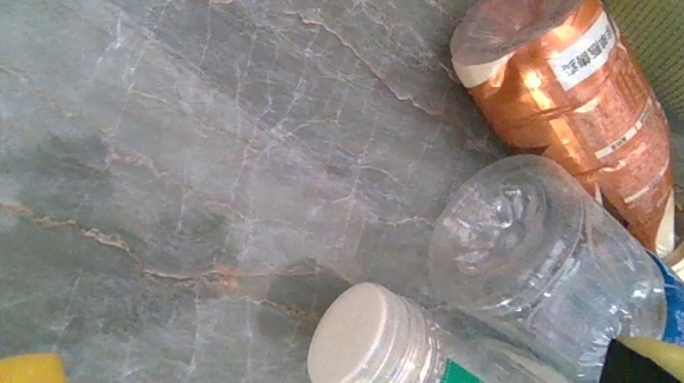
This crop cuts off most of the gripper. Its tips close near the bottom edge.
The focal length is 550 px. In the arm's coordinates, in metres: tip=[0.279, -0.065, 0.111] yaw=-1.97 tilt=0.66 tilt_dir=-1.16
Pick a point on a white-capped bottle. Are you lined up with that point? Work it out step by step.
White-capped bottle: pixel (400, 374)
Where the gripper would land if lowered straight down: (191, 272)
Offset right in the image ≈ 0.055 m
Offset up in the image ≈ -0.030 m
Image right, in the arm's axes = (cos(yaw), sin(yaw)) = (cos(-1.97), sin(-1.97)) = (-0.389, -0.921)
Image up, in the arm's axes = (-sin(yaw), cos(yaw)) = (0.921, -0.389)
Move = offset right · image right + offset up · image up = 0.055 · (-0.389, -0.921) + (-0.030) · (0.921, -0.389) = (-0.049, -0.039) m
New position = tip + move = (0.279, -0.065) + (-0.049, -0.039) = (0.230, -0.104) m
Distance to move = √((-0.049)² + (-0.039)²) = 0.063 m
Lined up (within 0.02 m)? 0.063 ≥ 0.02, so no
